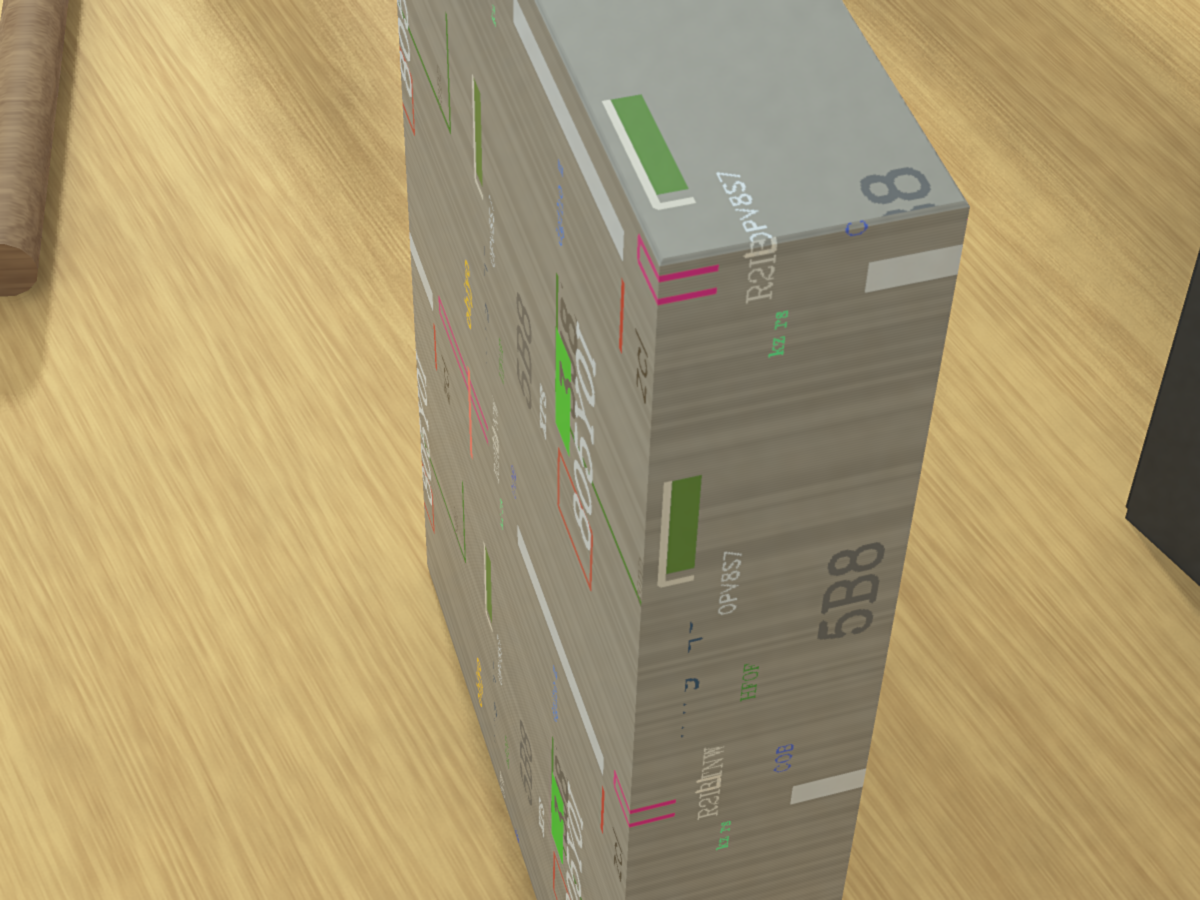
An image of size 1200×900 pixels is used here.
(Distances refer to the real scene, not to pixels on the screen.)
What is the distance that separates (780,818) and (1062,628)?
230 millimetres

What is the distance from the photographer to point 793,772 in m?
0.49

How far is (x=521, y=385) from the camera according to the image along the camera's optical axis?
0.50m

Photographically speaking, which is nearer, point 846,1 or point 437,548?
point 437,548

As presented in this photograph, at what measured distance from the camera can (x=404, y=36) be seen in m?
0.56

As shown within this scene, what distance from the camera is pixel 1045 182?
850 millimetres

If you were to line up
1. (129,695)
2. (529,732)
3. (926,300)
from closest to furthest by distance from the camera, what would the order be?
(926,300) < (529,732) < (129,695)

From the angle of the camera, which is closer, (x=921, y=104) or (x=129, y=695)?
(x=129, y=695)

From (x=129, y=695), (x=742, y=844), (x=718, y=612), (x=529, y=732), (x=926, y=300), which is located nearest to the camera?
(x=926, y=300)

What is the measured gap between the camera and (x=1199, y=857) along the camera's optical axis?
650mm

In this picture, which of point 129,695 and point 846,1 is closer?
point 129,695

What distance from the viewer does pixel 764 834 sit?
505 mm

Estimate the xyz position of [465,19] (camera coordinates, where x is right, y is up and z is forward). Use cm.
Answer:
(-2.8, 9.1, 48.0)

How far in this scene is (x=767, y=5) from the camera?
41.4 centimetres

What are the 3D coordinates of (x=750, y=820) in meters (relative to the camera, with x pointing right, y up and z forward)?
(0.033, -0.081, 0.499)

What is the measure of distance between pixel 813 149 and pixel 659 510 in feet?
0.23

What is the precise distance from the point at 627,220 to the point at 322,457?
1.250 feet

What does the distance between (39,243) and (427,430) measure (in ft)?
0.69

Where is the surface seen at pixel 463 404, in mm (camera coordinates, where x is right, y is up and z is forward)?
(-35, 12, 585)

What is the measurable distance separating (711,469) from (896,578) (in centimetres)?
6.0

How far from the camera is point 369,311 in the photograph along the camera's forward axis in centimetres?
79.5

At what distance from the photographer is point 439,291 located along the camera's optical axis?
1.920ft

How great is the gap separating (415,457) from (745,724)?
0.30m
